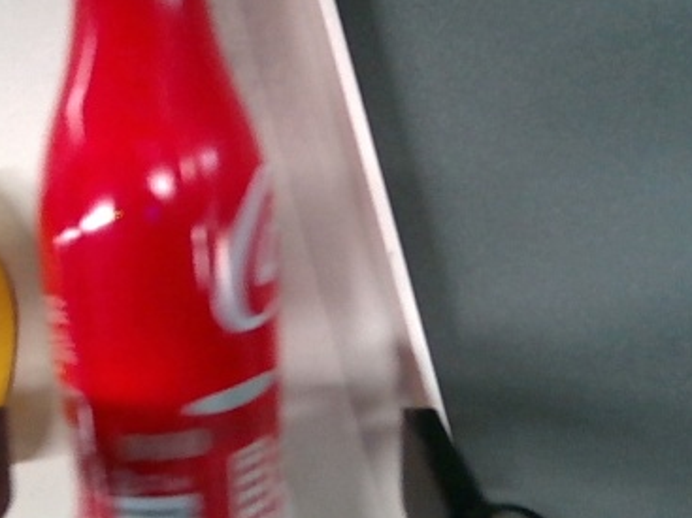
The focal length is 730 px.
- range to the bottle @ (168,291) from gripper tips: 36 millimetres
